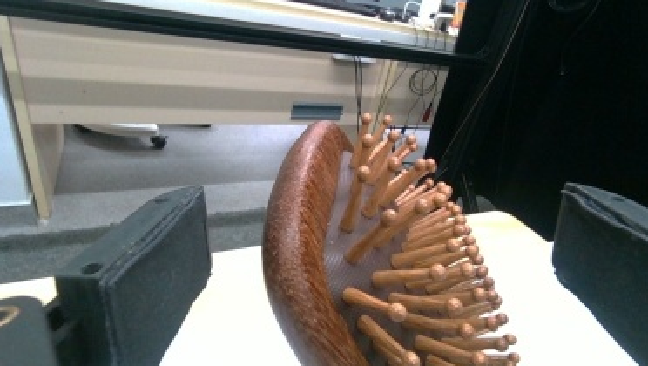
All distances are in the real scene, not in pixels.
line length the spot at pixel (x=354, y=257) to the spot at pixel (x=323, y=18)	129 centimetres
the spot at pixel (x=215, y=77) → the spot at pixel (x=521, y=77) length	102 centimetres
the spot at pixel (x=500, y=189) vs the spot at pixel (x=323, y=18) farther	the spot at pixel (x=500, y=189)
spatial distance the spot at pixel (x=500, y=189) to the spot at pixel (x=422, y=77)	56 centimetres
